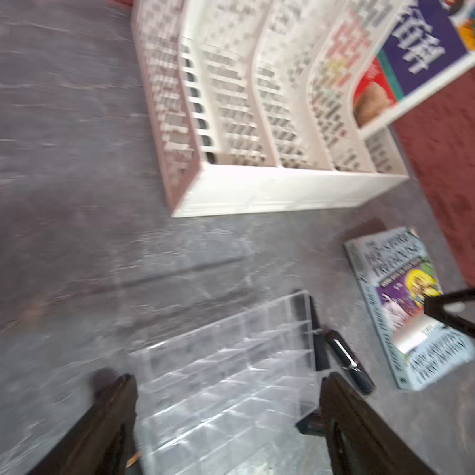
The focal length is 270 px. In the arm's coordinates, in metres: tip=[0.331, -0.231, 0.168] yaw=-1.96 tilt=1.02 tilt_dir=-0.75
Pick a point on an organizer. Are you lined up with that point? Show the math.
Organizer: pixel (228, 388)
Going straight down, the gripper lands at: (134, 381)
Error right in the image ≈ 0.086 m
Error up in the image ≈ -0.007 m
Image right, in the arm's axes = (cos(yaw), sin(yaw)) = (cos(-1.96), sin(-1.96)) = (-0.379, -0.925)
Image up, in the arm's axes = (-sin(yaw), cos(yaw)) = (0.925, -0.379)
Move = error right × image right + error up × image up = 0.086 × (-0.379, -0.925) + (-0.007) × (0.925, -0.379) = (-0.039, -0.077) m
New position = tip + move = (0.331, -0.231) + (-0.039, -0.077) = (0.292, -0.308) m
Distance to move = √((-0.039)² + (-0.077)²) = 0.086 m
Lined up (within 0.02 m)? 0.086 ≥ 0.02, so no
